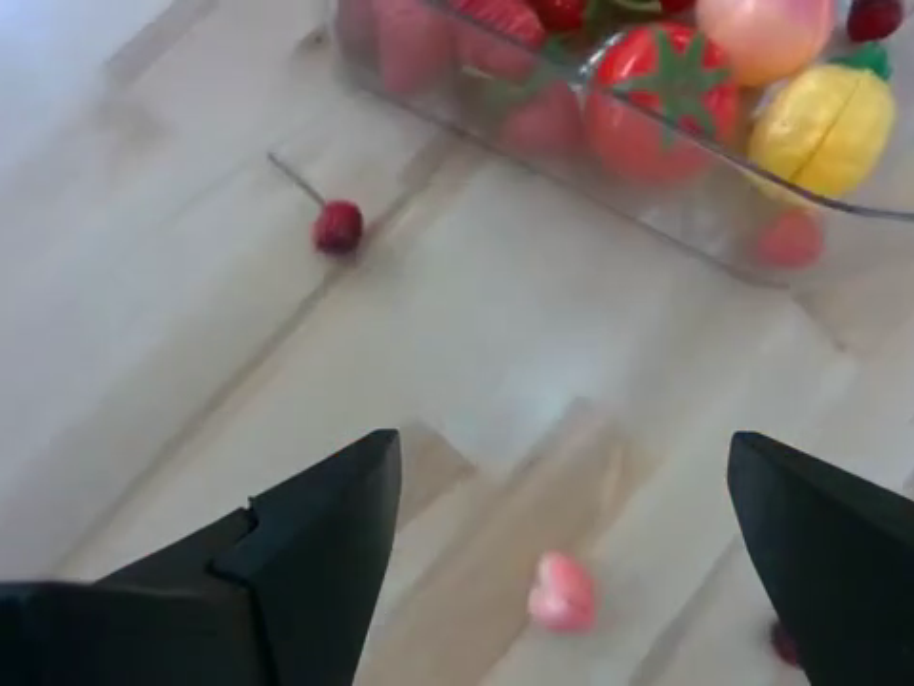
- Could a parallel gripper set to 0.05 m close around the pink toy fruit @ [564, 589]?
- Yes
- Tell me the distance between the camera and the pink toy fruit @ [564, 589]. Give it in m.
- 0.221 m
